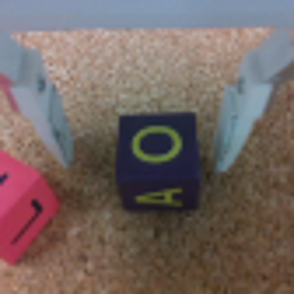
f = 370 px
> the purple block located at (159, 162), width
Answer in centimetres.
3.4 centimetres
